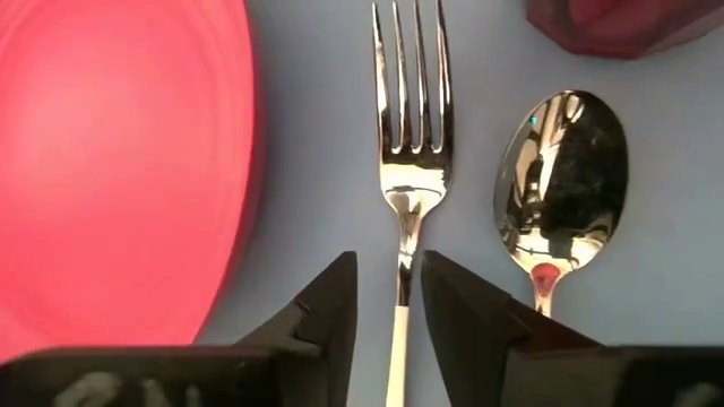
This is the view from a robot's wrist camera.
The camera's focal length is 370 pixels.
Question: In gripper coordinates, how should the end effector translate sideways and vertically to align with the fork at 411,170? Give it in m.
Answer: Right: 0.006m / up: 0.023m.

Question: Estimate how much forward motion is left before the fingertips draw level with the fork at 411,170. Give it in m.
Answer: Roughly 0.023m.

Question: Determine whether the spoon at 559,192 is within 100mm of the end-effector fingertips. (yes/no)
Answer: Yes.

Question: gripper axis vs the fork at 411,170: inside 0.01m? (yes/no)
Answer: No.

